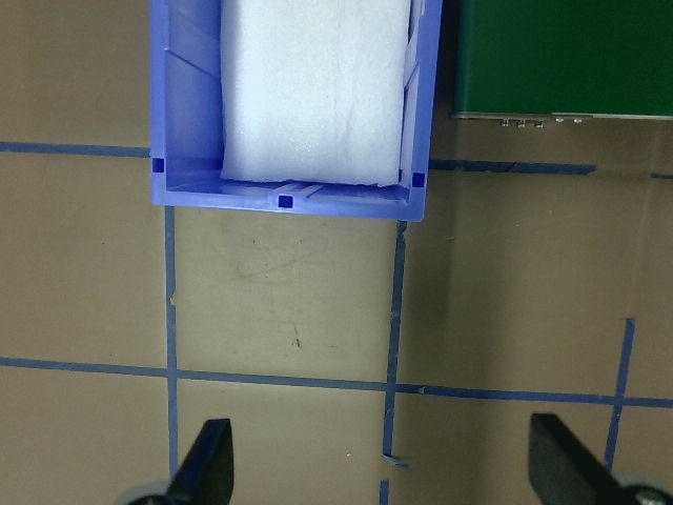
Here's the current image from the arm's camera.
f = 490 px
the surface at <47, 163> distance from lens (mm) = 500
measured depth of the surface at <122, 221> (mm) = 507
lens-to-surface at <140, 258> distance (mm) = 513
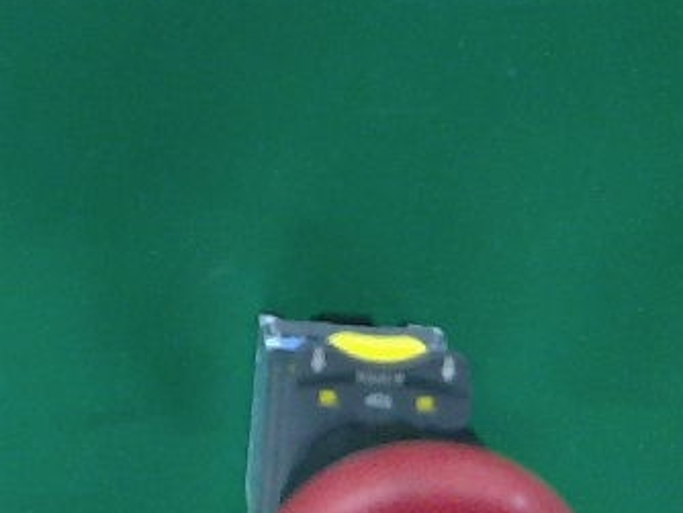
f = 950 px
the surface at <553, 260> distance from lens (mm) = 170
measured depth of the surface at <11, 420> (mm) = 162
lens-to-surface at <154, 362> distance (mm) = 164
